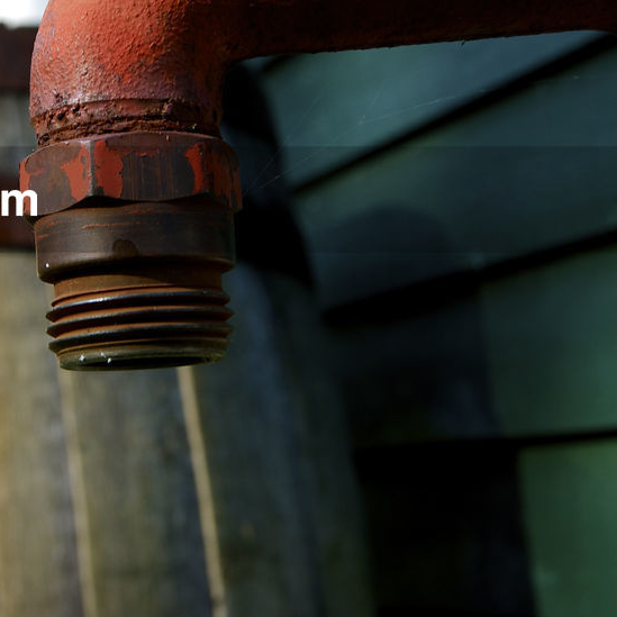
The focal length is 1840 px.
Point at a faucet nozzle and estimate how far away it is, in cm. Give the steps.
Location: (134, 246)
Edge pixels: (132, 135), (139, 368)
Size in pixels = √((139 − 132)² + (368 − 135)²) = 233 px
Real size ≈ 4.0 cm
Distance from the camera = focal length × real size ÷ size in pixels = 1840 × 4.0 ÷ 233 = 31.6 cm
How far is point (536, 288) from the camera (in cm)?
46.7
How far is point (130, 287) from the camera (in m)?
0.31
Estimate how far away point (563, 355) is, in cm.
45.9
